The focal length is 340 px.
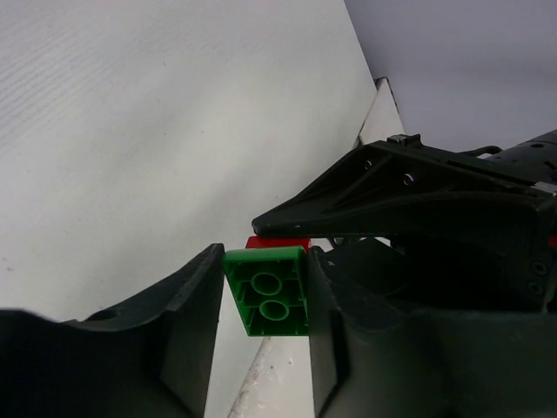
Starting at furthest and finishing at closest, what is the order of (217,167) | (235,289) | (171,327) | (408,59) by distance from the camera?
(408,59) > (217,167) > (235,289) > (171,327)

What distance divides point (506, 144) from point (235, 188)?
0.63 meters

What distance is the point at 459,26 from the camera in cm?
57.2

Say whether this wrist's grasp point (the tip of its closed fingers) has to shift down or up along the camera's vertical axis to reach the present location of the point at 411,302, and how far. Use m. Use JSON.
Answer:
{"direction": "down", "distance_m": 0.025}

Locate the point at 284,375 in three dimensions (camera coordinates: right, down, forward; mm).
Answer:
(12, 207, 435)

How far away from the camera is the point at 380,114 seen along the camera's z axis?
67.4 centimetres

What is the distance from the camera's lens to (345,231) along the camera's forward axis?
0.15 m

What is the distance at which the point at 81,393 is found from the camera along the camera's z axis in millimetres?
46

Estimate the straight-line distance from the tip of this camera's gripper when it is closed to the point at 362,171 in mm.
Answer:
78

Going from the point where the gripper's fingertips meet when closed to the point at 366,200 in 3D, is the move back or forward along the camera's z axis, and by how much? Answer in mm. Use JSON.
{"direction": "forward", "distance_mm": 19}

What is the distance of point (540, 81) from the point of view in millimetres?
585

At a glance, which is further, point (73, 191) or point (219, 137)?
point (219, 137)

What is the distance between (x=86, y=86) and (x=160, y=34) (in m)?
0.09

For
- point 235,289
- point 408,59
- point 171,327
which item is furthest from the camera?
point 408,59

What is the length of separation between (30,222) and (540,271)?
0.28m

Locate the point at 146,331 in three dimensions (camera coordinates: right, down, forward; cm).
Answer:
(-2.3, 2.1, 6.0)

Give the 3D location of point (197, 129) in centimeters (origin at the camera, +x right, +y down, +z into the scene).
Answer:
(-7.5, -8.2, 33.0)

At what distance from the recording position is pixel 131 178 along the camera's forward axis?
27.8cm

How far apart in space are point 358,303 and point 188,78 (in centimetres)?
29.9

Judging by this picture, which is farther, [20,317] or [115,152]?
[115,152]

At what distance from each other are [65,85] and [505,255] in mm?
285

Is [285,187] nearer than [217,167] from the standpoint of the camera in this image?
No

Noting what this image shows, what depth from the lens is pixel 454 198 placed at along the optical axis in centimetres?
13.1

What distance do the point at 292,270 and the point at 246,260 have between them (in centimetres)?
1.9

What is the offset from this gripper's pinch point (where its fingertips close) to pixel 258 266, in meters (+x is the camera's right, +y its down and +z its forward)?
(-0.001, 0.004, -0.012)

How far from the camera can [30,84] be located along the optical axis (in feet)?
0.73

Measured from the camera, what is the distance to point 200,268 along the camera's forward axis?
0.366 feet
